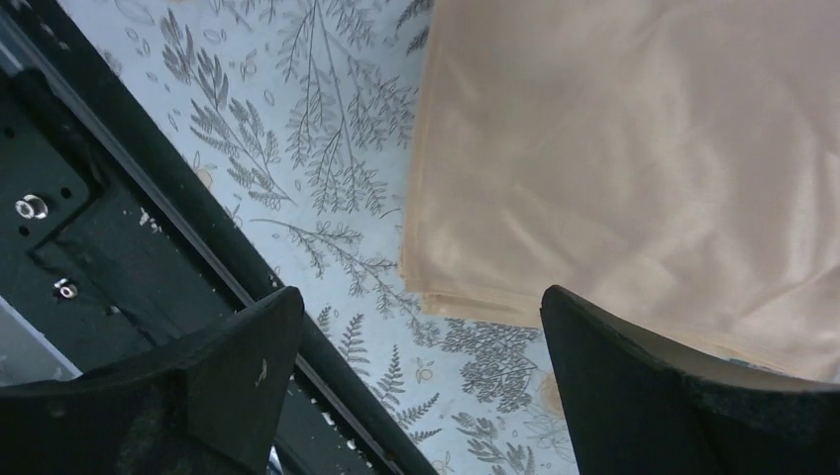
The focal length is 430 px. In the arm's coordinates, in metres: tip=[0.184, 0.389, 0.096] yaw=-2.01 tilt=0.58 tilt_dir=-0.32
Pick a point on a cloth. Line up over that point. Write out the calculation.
Cloth: at (625, 177)
Spot straight below the gripper: (436, 226)
Gap right in the image ~ 0.098 m
Gap up in the image ~ 0.026 m
Image right, in the arm's axes = (cos(yaw), sin(yaw)) = (cos(-2.01), sin(-2.01)) = (-0.425, -0.905)
Image up, in the arm's axes = (-sin(yaw), cos(yaw)) = (0.905, -0.425)
Move = gap right * image right + gap up * image up = 0.098 * (-0.425, -0.905) + 0.026 * (0.905, -0.425) = (-0.018, -0.100) m
New position = tip + move = (0.184, 0.389) + (-0.018, -0.100) = (0.166, 0.289) m
Distance to move = sqrt((-0.018)**2 + (-0.100)**2) = 0.102 m
Lined up already (within 0.02 m)? 0.102 >= 0.02, so no
